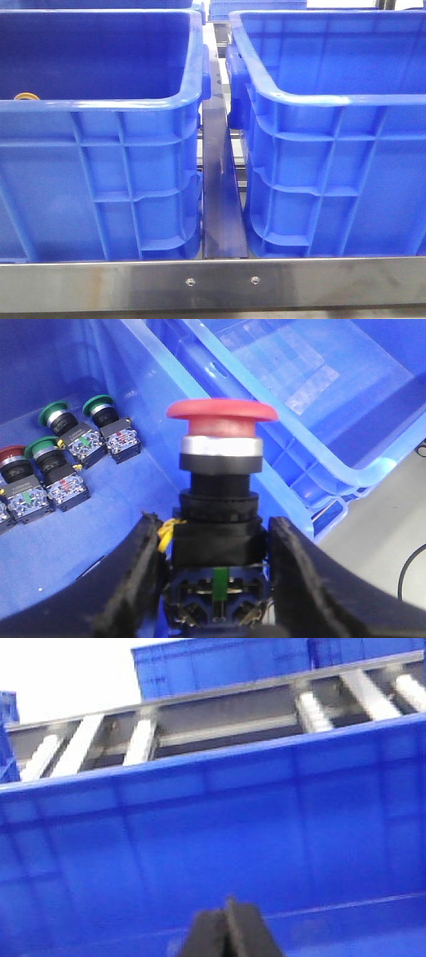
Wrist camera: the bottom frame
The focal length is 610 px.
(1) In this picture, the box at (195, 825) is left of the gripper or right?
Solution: left
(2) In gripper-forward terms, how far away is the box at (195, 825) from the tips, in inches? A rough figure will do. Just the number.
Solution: 13
